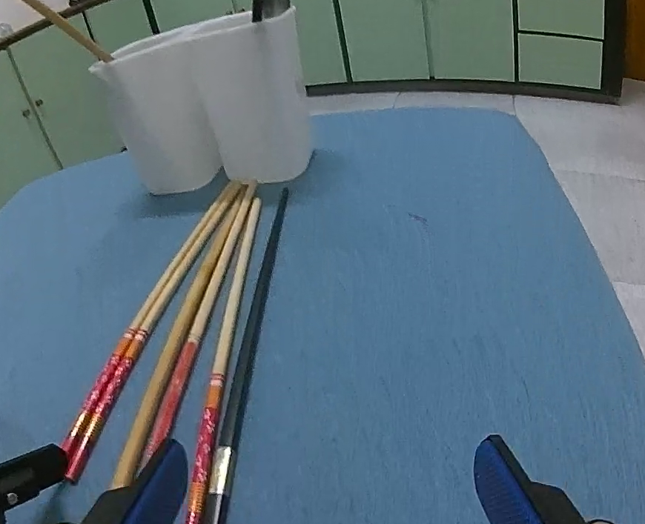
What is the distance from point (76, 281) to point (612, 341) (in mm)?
335

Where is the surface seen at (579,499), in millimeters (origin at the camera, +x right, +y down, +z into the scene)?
(93, 82, 127)

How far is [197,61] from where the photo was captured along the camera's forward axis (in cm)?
27.5

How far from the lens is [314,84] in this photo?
204.9 centimetres

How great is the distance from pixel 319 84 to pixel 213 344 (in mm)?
2024

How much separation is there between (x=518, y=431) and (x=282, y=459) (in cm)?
9.4

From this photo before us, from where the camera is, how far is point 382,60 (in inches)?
73.76

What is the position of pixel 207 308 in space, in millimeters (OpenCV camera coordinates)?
(-62, 24, 239)

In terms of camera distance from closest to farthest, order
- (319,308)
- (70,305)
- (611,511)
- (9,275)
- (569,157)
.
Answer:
(611,511) → (319,308) → (70,305) → (9,275) → (569,157)

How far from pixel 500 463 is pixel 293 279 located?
0.172 meters

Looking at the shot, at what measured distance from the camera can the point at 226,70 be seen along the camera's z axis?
27.8 cm

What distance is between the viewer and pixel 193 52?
27.0cm

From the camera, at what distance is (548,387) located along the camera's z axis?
0.551 feet

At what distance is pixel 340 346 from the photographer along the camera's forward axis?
0.679 feet

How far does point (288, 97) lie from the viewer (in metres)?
0.303

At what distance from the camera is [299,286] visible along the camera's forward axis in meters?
0.245

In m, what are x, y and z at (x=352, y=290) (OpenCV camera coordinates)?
(0.015, 0.015, 0.235)

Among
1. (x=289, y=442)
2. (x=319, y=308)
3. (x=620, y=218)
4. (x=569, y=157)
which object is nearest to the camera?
(x=289, y=442)

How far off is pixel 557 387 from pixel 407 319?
77mm

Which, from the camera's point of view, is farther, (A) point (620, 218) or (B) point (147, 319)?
(A) point (620, 218)

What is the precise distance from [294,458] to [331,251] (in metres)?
0.128

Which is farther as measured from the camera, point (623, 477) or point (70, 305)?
point (70, 305)

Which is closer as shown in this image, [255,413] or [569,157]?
[255,413]
